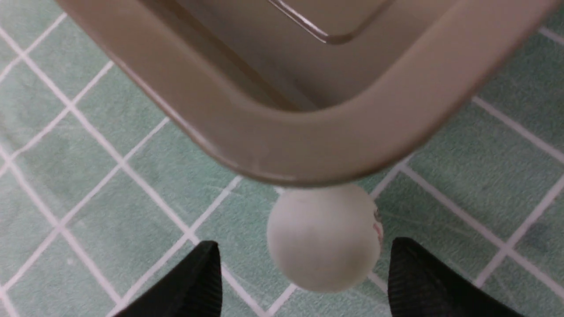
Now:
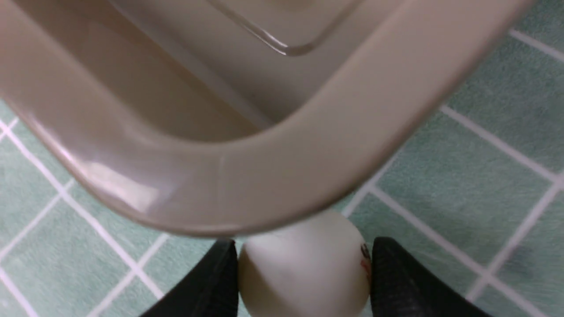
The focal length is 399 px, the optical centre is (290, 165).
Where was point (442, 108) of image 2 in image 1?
[473, 96]
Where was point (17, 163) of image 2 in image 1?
[79, 136]
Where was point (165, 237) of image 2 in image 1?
[215, 205]
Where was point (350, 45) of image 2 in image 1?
[385, 36]
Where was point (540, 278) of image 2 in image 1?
[553, 251]
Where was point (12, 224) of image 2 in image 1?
[75, 191]
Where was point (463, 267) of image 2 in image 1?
[484, 239]
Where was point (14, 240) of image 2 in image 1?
[78, 205]
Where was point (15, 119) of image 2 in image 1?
[76, 97]
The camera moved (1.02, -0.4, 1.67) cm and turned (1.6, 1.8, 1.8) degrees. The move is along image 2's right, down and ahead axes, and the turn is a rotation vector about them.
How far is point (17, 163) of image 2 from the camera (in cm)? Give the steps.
Match in image 1: (79, 136)
Lens distortion: small
Without the rotation = (79, 136) rotated by (-1.6, -1.8, -1.8) degrees = (62, 154)
Parallax in x = 62 - 17 = 45 px
Pixels from centre = 62 - 290 = -228 px
Depth = (focal length * move right - pixels from centre * move ahead) / parallax = (399 * 1.02 - (-228) * 1.67) / 45 = (406.98 - (-380.76)) / 45 = 787.74 / 45 = 17.5 cm
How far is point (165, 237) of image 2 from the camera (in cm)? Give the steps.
Match in image 1: (215, 205)
Lens distortion: small
Without the rotation = (215, 205) rotated by (-1.6, -1.8, -1.8) degrees = (203, 219)
Parallax in x = 203 - 165 = 38 px
Pixels from centre = 203 - 290 = -87 px
Depth = (focal length * move right - pixels from centre * move ahead) / parallax = (399 * 1.02 - (-87) * 1.67) / 38 = (406.98 - (-145.29)) / 38 = 552.27 / 38 = 14.5 cm
